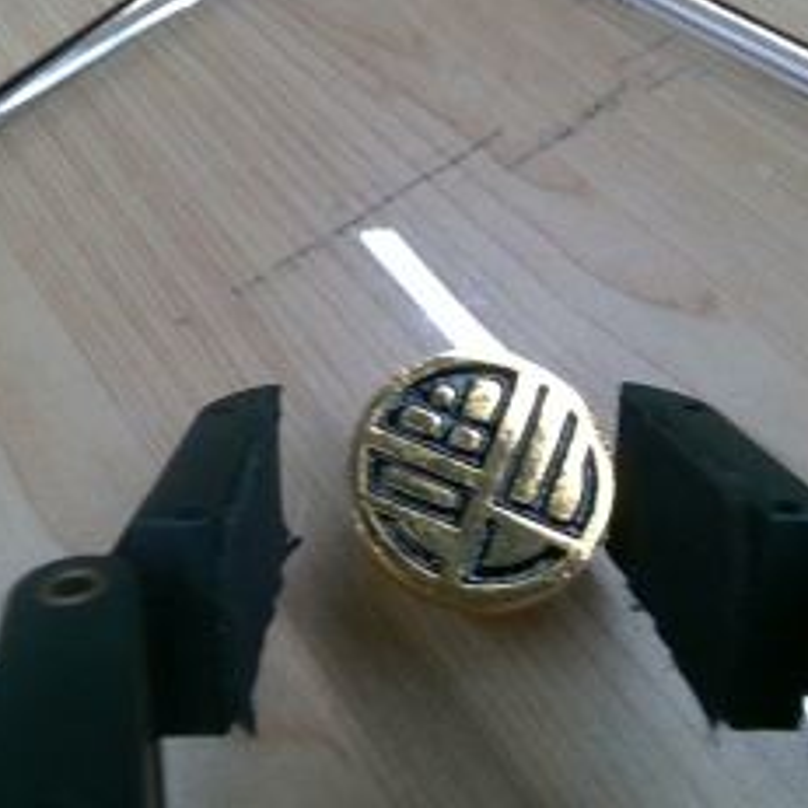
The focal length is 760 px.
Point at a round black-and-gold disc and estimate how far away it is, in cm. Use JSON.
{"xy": [480, 470], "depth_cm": 9.3}
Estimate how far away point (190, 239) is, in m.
0.14
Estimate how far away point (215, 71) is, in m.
0.16
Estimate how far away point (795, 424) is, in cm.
12.7
